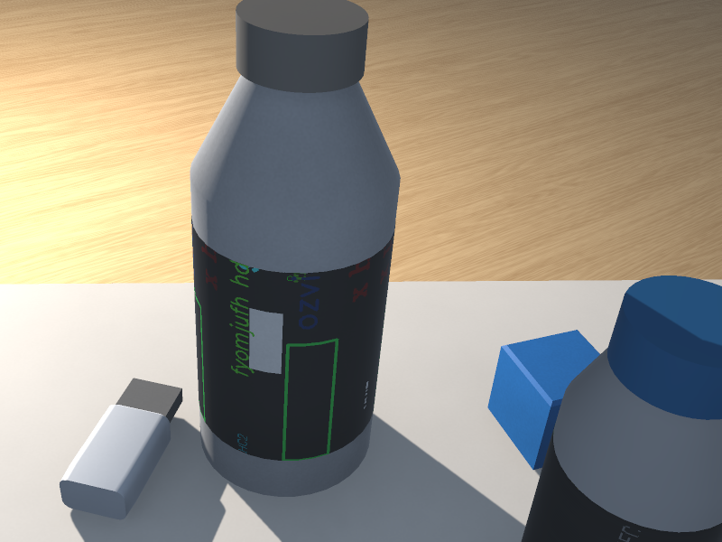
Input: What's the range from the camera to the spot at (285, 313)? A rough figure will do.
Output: 21 centimetres
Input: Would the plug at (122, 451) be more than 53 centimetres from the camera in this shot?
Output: No
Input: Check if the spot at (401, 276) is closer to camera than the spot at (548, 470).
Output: No
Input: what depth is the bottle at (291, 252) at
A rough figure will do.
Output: 20 centimetres
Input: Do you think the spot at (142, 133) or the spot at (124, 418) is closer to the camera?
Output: The spot at (124, 418)
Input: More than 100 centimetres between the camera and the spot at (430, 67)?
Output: Yes
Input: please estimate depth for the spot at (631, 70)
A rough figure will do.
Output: 147 centimetres
